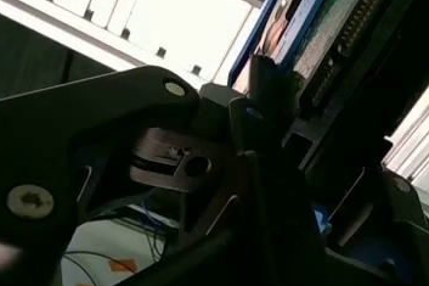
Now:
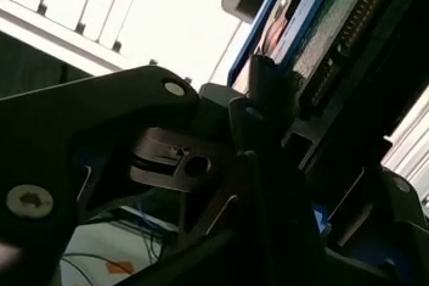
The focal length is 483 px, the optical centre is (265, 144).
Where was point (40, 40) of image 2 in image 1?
[48, 27]
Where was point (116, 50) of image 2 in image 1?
[124, 37]
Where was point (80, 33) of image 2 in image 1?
[89, 20]
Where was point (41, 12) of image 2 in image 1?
out of view
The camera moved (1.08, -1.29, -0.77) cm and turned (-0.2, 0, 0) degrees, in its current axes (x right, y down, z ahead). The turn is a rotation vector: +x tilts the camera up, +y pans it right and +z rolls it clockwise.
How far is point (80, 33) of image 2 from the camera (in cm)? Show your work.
Same point in image 1: (89, 20)
Lens distortion: small
Without the rotation = (89, 20) rotated by (0.2, 0, 0) degrees = (89, 18)
Parallax in y = 18 - 33 = -15 px
Pixels from centre = 18 - 144 = -126 px
Depth = (focal length * move down - pixels from centre * move ahead) / parallax = (483 * (-1.29) - (-126) * (-0.77)) / (-15) = (-623.07 - 97.02) / (-15) = -720.09 / (-15) = 48.0 cm
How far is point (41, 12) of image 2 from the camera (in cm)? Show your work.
Same point in image 1: out of view, so can't triangulate
Depth: about 47.7 cm
